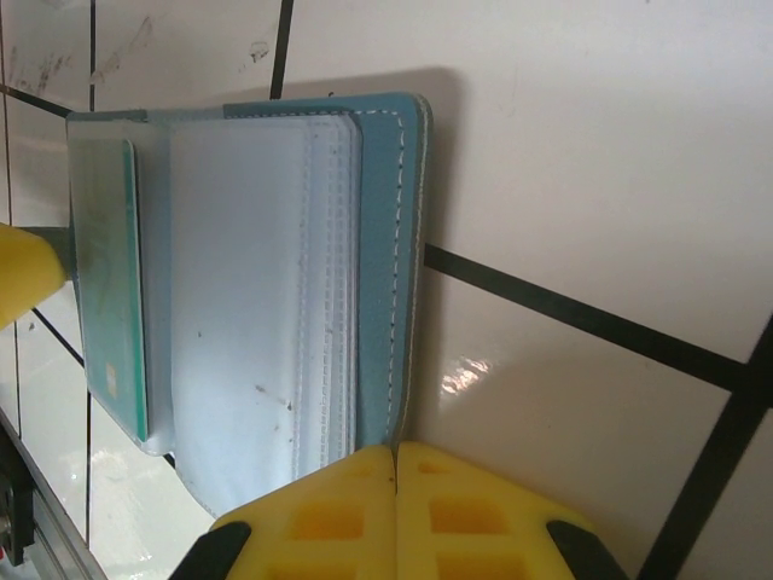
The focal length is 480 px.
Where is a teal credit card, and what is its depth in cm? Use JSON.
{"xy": [103, 174], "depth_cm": 12.8}
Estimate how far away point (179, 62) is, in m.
0.128
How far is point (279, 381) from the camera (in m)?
0.096
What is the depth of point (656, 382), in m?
0.065
